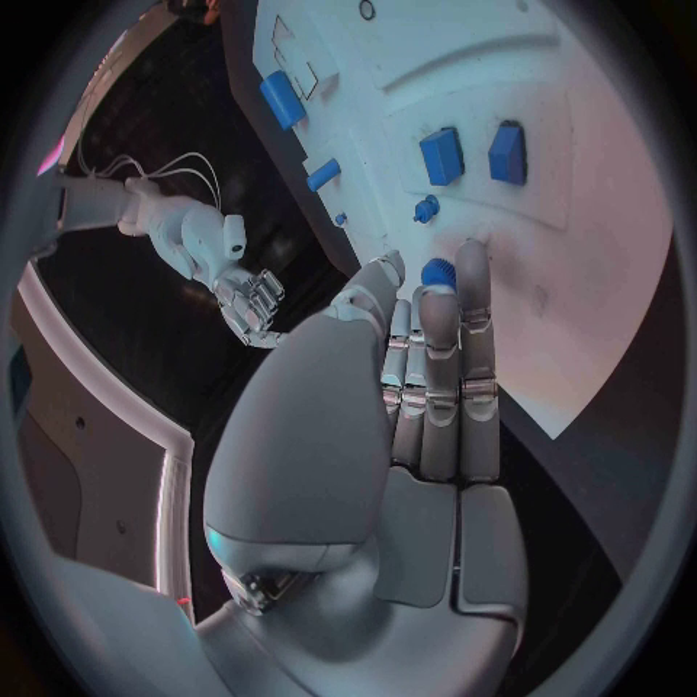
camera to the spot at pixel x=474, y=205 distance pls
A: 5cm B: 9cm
B: 9cm
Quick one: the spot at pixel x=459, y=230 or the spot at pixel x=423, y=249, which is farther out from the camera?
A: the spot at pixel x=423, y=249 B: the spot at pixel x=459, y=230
A: the spot at pixel x=423, y=249
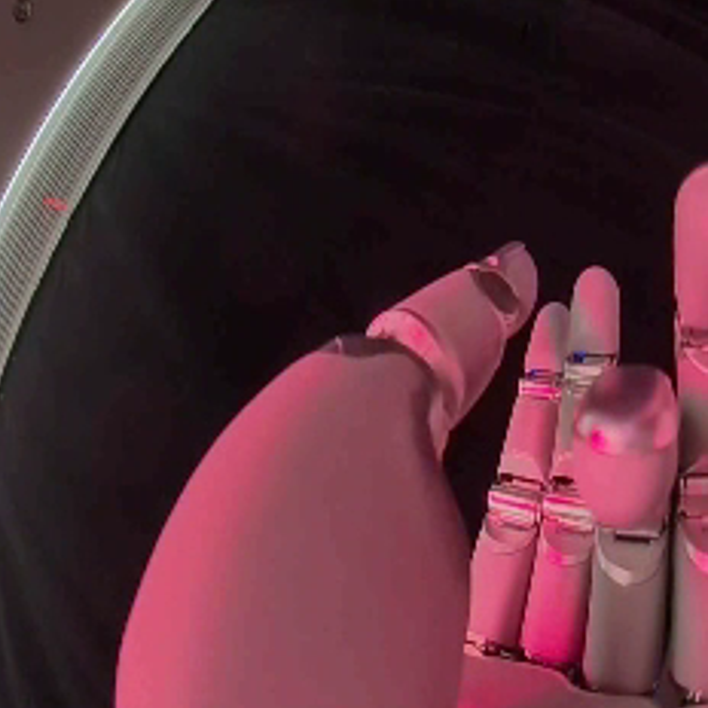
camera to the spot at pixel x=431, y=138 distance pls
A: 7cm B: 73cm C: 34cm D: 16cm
B: 73cm
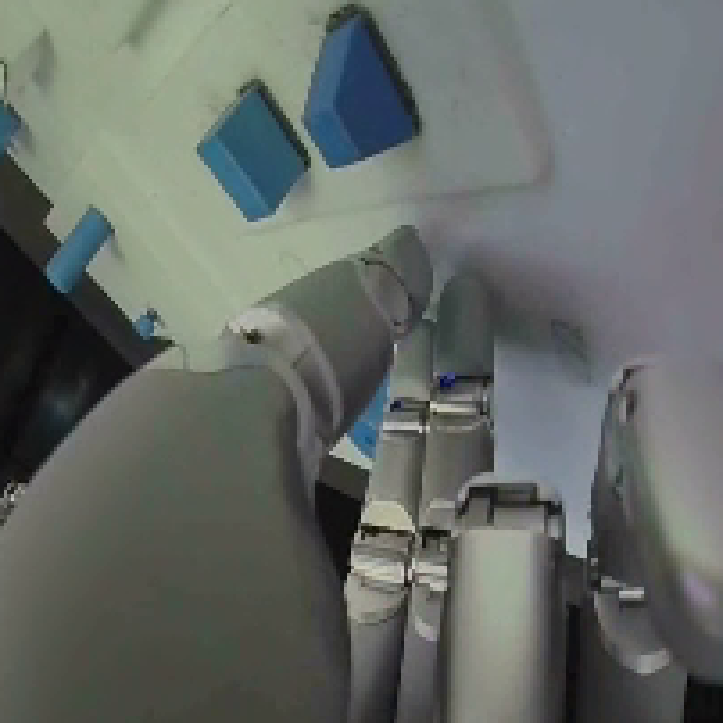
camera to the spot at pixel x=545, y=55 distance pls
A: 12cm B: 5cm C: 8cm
C: 8cm
